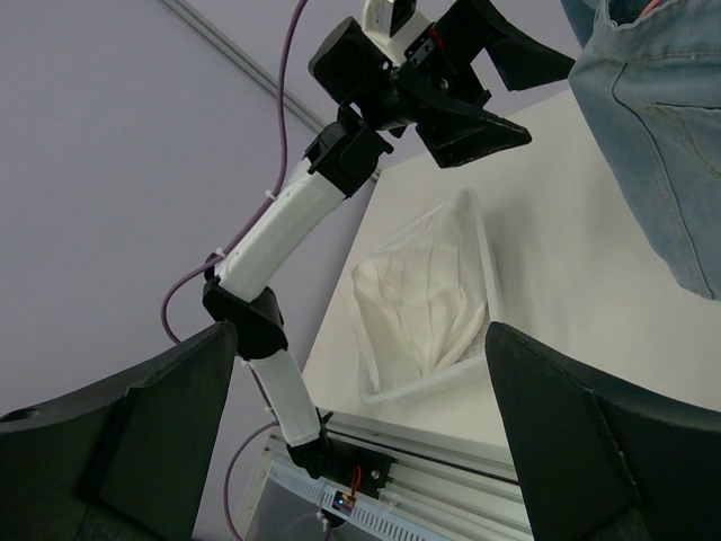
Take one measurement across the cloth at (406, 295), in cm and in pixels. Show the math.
Actual span: about 23.8 cm
Opposite edges: (349, 311), (482, 274)
Apparent span = sqrt((482 - 349)^2 + (311 - 274)^2) = 138 px
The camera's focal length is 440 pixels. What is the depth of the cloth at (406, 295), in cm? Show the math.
Distance from the camera = focal length * actual span / apparent span = 440 * 23.8 / 138 = 75.9 cm
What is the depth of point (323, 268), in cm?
118.9
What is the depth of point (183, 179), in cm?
96.8
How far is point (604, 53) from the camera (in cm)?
32.9
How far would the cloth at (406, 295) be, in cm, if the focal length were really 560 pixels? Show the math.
Distance from the camera = focal length * actual span / apparent span = 560 * 23.8 / 138 = 96.6 cm
